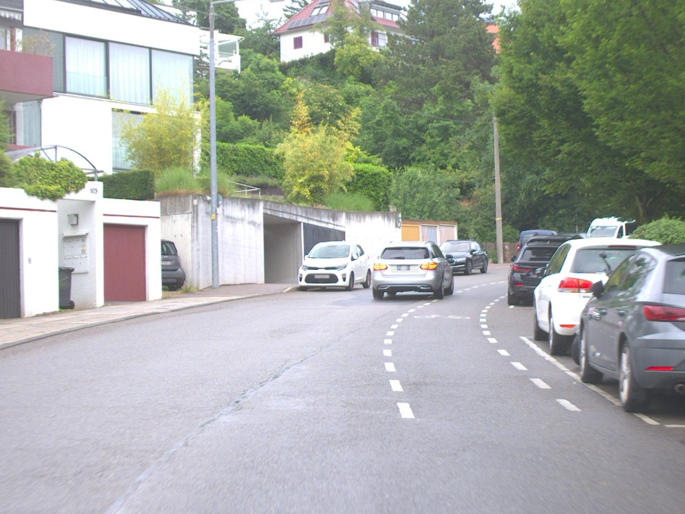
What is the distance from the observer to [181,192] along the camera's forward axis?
45.6 metres

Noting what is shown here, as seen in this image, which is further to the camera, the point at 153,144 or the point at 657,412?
the point at 153,144

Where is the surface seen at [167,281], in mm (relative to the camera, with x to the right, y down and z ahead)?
(-4713, 659, 39970)

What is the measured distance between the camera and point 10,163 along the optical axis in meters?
31.4

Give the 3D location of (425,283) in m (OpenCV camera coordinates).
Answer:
(2.02, 0.65, 36.15)

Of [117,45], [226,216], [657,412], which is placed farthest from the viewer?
[117,45]

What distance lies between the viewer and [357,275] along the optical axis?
44.0 meters

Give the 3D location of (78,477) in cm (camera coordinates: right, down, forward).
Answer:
(-165, 137, 927)

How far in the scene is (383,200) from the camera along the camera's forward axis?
220 feet

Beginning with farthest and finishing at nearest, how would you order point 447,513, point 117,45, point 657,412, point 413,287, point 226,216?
point 117,45
point 226,216
point 413,287
point 657,412
point 447,513

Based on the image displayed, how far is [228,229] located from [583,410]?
31773 millimetres

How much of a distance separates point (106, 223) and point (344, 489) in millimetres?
26589

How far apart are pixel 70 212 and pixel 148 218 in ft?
25.1

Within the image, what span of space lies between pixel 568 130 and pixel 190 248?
1222cm

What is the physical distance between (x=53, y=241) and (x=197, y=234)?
12.7 metres

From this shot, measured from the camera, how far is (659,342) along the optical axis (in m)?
12.1

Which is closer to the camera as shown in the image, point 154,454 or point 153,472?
point 153,472

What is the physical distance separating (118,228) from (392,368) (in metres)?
23.3

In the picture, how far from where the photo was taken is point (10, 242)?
31.0 meters

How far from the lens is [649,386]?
39.9ft

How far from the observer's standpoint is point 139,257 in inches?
1554

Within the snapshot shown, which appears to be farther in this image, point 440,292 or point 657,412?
point 440,292

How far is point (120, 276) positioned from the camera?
38936 millimetres
